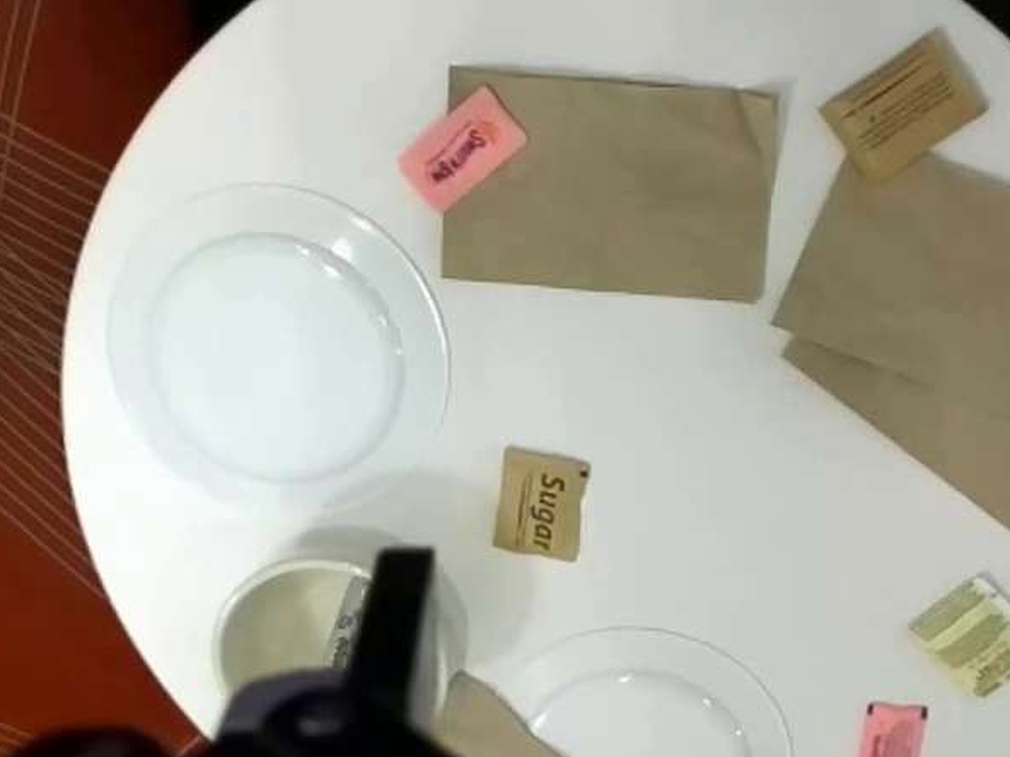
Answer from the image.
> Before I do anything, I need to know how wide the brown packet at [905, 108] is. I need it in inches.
1.9 in
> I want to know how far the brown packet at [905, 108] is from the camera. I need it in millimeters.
605 mm
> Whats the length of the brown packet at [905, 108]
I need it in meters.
0.067 m
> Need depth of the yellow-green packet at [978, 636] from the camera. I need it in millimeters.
719 mm
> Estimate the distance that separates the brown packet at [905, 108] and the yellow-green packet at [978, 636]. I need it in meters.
0.305 m
